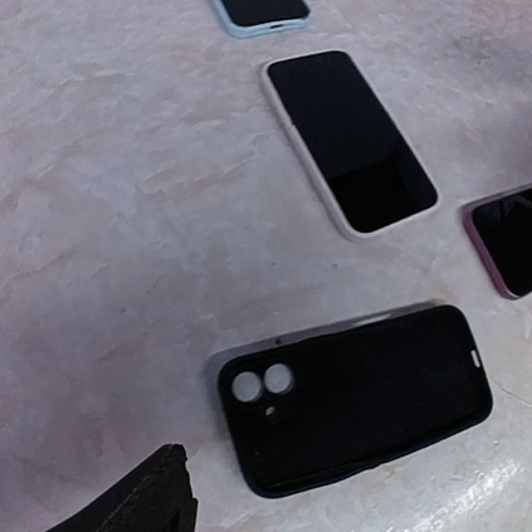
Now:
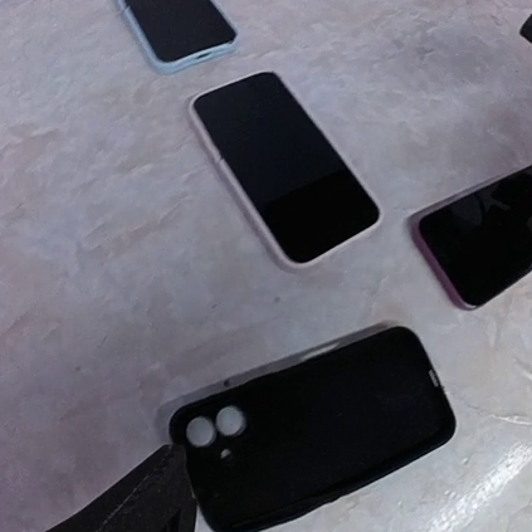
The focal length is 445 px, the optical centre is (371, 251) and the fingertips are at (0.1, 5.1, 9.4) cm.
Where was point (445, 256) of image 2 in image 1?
[495, 246]
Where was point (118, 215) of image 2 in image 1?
[182, 164]
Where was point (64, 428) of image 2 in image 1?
[101, 369]
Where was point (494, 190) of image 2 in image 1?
out of view
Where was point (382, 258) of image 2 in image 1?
[436, 240]
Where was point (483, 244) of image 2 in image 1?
[527, 240]
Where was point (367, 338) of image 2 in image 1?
[418, 313]
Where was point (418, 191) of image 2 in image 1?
[471, 184]
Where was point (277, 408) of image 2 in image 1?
[326, 370]
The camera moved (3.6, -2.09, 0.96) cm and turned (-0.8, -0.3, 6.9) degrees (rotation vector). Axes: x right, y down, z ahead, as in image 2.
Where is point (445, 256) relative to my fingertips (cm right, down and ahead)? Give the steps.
Match in image 1: (495, 246)
Lens distortion: small
Corrected for the turn = (495, 246) rotated by (0.8, 0.3, -6.9) degrees = (496, 225)
Disparity in x = 496 − 445 = 51 px
Pixels from centre = 496 − 371 = 125 px
Depth = (focal length × move right − pixels from centre × move ahead) / disparity = (445 × 3.6 − 125 × 0.96) / 51 = (1602 − 120) / 51 = 1482 / 51 = 29.1 cm
Right of the camera = (x − centre x) × depth / focal length = (445 − 371) × 29.1 / 445 = 4.8 cm
Down from the camera = (y − centre y) × depth / focal length = (256 − 251) × 29.1 / 445 = 0.3 cm
From the fingertips = (right, down, depth) − fingertips = (4.8, 0.3, 29.1) − (0.1, 5.1, 9.4) = (4.7, -4.8, 19.7) cm
Between the fingers? no
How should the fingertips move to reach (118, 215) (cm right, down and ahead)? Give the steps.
Match in image 1: (182, 164)
Lens distortion: too large to triangulate
Depth ≈ 24.7 cm
Right of the camera ≈ -15.8 cm
Down from the camera ≈ -2.2 cm
From the fingertips = (right, down, depth) − fingertips = (-15.8, -2.2, 24.7) − (0.1, 5.1, 9.4) = (-15.9, -7.3, 15.3) cm
Between the fingers? no
